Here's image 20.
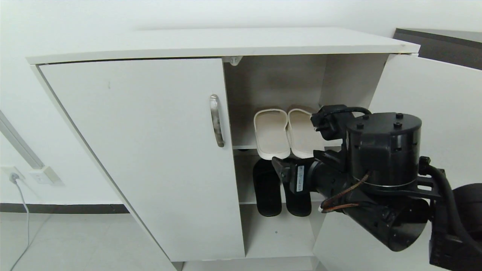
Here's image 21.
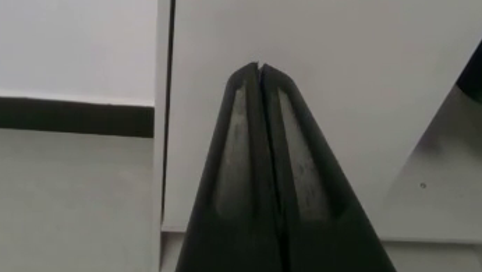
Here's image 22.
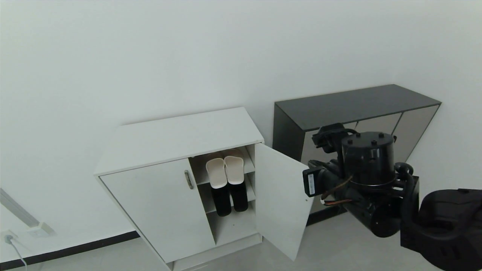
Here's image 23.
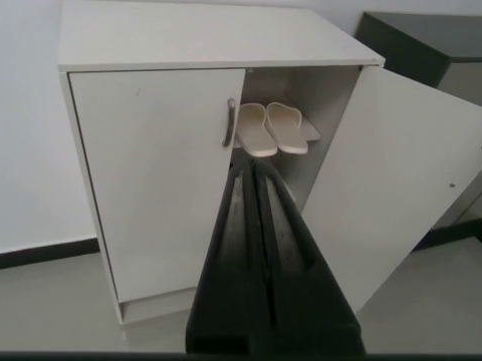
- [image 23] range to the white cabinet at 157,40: 19.6 inches
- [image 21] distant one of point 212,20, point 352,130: point 352,130
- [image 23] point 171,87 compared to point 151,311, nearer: point 171,87
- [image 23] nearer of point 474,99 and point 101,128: point 101,128
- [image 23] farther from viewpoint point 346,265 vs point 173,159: point 346,265
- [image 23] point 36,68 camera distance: 26.2 inches
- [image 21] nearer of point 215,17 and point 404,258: point 215,17
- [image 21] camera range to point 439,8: 13.4 inches
